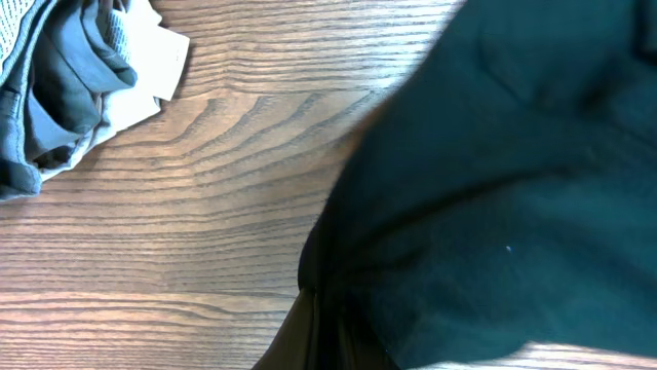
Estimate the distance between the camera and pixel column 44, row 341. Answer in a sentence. The camera depth at pixel column 44, row 341 is 22.8 cm.
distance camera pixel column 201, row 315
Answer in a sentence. Looking through the camera, pixel column 201, row 315 is about 21.5 cm away.
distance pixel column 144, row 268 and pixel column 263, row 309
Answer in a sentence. Going straight from pixel column 144, row 268 to pixel column 263, row 309 covers 8.2 cm.
